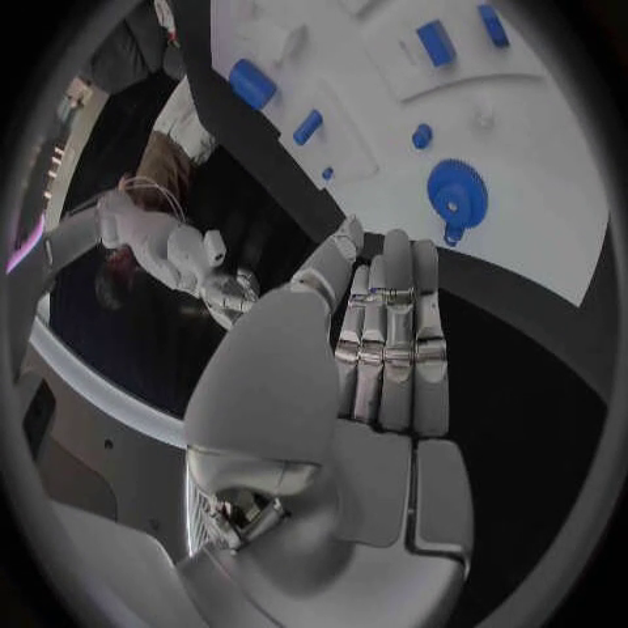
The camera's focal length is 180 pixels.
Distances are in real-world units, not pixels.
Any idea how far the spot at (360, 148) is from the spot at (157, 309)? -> 145.2 cm
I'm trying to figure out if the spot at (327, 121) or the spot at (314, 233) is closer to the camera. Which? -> the spot at (327, 121)
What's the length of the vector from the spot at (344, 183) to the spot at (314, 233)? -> 43.1 cm
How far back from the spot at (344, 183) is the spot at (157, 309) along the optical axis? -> 69.5 cm
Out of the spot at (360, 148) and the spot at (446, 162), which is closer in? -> the spot at (446, 162)
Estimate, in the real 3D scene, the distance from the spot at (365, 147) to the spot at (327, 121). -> 5.1 cm
